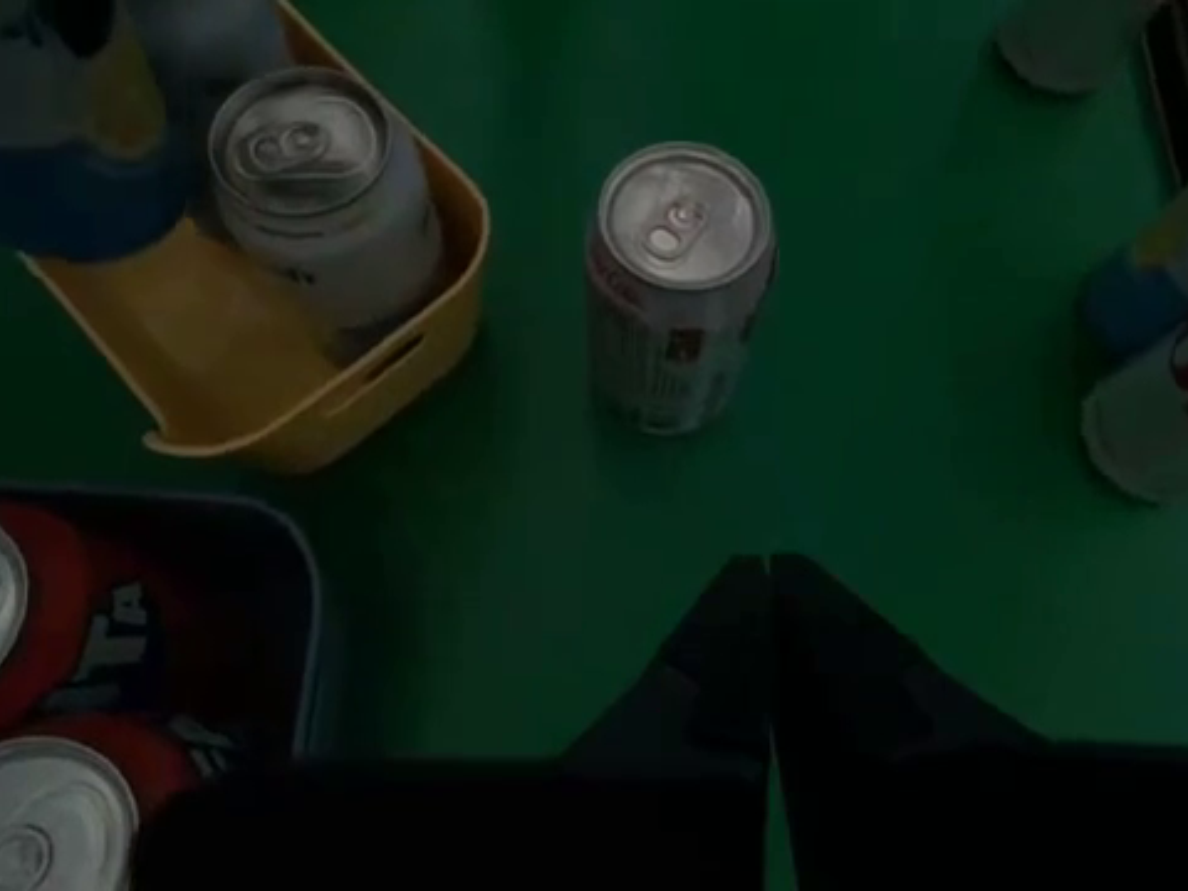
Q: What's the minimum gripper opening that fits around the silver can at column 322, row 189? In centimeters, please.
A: 6.5 centimeters
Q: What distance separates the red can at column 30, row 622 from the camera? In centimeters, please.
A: 20.3 centimeters
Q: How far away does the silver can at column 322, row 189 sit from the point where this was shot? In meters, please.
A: 0.252 meters
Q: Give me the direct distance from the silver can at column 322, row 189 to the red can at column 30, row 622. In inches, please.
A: 5.8 inches
